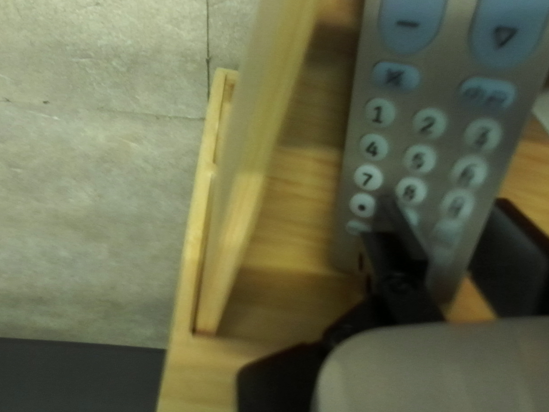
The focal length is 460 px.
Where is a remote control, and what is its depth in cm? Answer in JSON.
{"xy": [461, 35], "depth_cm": 11.3}
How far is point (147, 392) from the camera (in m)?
0.49
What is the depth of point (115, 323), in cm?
46.2
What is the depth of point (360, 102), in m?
0.13
